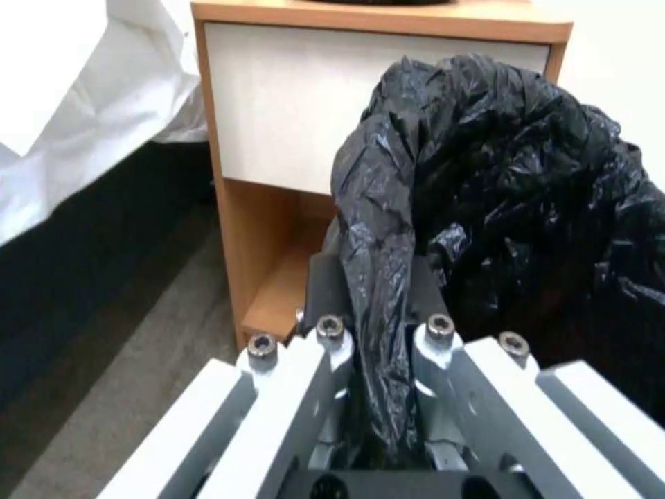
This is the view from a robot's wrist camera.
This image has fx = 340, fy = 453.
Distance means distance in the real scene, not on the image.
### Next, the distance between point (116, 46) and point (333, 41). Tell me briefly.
About 0.202 m, straight-line.

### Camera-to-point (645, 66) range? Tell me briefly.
Maybe 0.610 m.

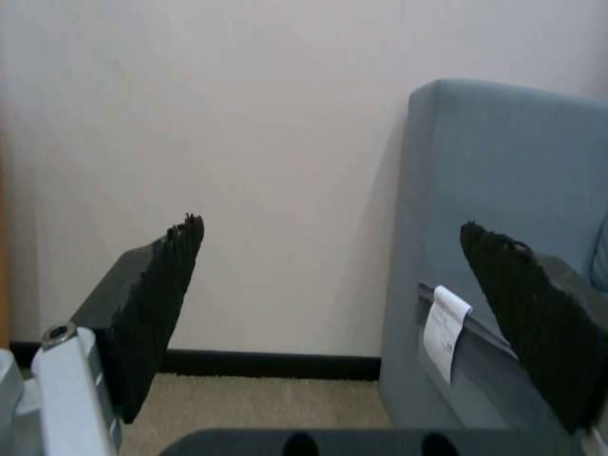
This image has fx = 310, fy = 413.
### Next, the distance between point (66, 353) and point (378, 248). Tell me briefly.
About 0.758 m, straight-line.

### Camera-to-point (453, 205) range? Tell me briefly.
Maybe 0.606 m.

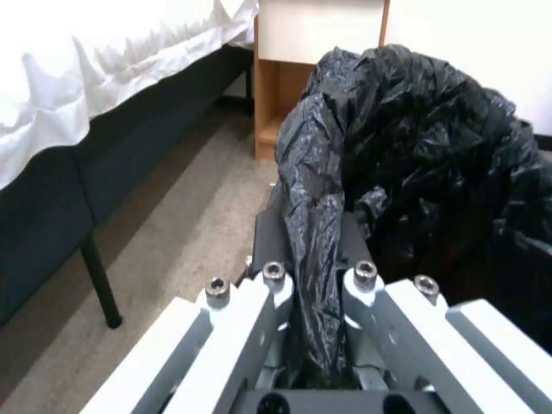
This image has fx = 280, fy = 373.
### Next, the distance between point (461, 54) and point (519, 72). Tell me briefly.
About 0.218 m, straight-line.

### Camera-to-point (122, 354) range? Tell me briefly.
Maybe 0.543 m.

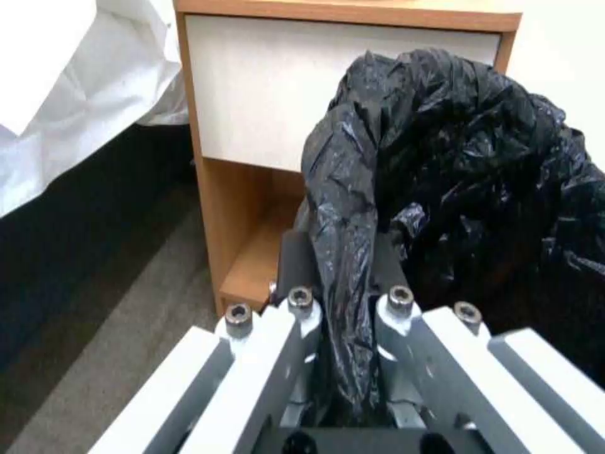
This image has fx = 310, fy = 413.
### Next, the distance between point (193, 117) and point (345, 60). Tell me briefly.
About 0.227 m, straight-line.

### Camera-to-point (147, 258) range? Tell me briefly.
Maybe 0.740 m.

